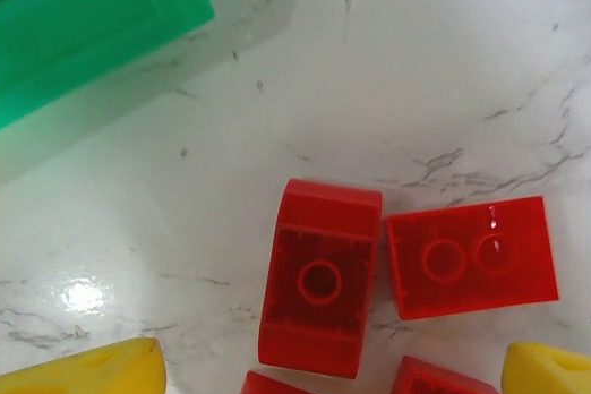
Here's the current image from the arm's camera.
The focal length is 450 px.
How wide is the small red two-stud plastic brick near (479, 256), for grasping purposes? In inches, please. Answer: approximately 1.2 inches
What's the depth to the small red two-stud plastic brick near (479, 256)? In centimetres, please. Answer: approximately 13.5 centimetres
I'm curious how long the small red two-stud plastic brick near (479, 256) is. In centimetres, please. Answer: approximately 4.7 centimetres
